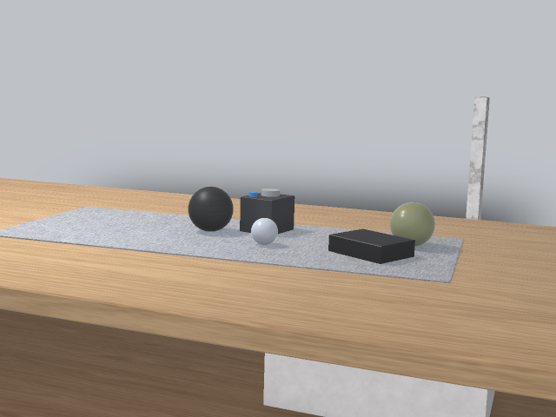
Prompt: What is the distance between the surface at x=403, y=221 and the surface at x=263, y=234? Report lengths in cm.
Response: about 20.6 centimeters

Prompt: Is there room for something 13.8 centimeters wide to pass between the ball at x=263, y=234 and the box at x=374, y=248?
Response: nope

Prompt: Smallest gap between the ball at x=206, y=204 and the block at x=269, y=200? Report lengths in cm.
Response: about 1.1 centimeters

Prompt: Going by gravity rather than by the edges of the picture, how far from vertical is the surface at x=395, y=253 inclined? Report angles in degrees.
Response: about 0 deg

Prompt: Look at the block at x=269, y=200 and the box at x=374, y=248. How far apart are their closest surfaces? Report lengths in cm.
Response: about 12.6 centimeters

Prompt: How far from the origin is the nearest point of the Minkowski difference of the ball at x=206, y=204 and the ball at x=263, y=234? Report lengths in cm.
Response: about 6.9 centimeters

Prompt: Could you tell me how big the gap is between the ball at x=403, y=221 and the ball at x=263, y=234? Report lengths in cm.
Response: about 16.9 centimeters

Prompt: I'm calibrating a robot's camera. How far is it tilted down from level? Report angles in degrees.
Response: about 10 deg

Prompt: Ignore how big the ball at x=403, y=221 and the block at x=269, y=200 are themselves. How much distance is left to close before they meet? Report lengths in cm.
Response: about 17.0 centimeters

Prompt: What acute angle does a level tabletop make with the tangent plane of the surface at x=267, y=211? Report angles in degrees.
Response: about 90 deg

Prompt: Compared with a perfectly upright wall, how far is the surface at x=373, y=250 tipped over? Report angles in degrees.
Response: about 1 deg

